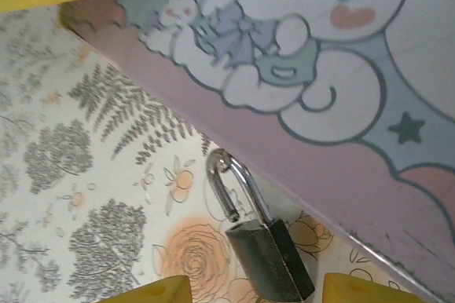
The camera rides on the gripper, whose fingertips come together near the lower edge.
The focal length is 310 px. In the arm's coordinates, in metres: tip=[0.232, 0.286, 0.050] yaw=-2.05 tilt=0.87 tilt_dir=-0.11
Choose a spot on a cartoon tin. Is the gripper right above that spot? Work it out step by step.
Cartoon tin: pixel (393, 72)
Going straight down, the gripper lands at: (280, 289)
Gap right in the picture ≈ 0.045 m
Gap up in the picture ≈ 0.039 m
Picture right, in the arm's axes = (cos(yaw), sin(yaw)) = (cos(-2.05), sin(-2.05)) = (-0.461, -0.887)
Picture up, in the arm's axes = (-sin(yaw), cos(yaw)) = (0.887, -0.461)
Move = gap right × picture right + gap up × picture up = 0.045 × (-0.461, -0.887) + 0.039 × (0.887, -0.461) = (0.014, -0.058) m
New position = tip + move = (0.232, 0.286) + (0.014, -0.058) = (0.246, 0.228) m
Distance to move = √(0.014² + (-0.058)²) = 0.060 m
Lined up (within 0.02 m)? 0.060 ≥ 0.02, so no
